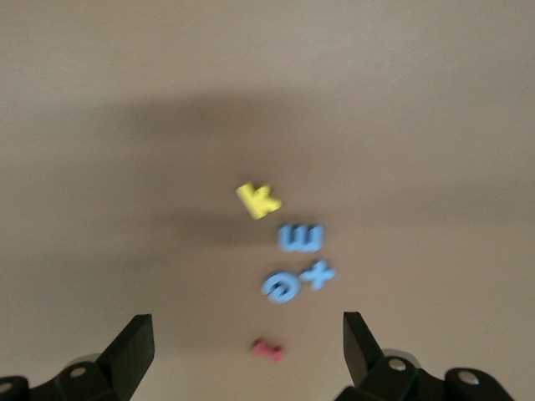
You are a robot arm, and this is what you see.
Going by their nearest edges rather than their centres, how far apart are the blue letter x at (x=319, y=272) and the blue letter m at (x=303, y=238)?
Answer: Around 0.5 inches.
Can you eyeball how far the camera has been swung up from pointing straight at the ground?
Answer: Around 21°.
